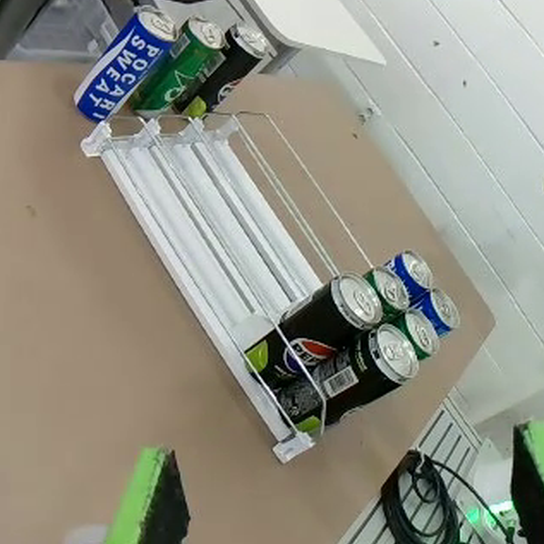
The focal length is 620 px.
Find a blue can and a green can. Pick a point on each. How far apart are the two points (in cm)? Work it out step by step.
Blue can: at (411, 266), depth ≈ 66.8 cm
Green can: at (411, 321), depth ≈ 60.3 cm
Offset in the image plane ≈ 5.3 cm
Depth offset = 66.8 - 60.3 = 6.5 cm
Straight-line distance = √(offset in the image plane² + depth offset²) = √(5.3² + 6.5²) = 8.4 cm
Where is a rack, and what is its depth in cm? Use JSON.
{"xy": [235, 261], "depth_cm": 66.8}
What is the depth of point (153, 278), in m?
0.570
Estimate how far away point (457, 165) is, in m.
2.156
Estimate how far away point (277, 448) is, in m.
0.565
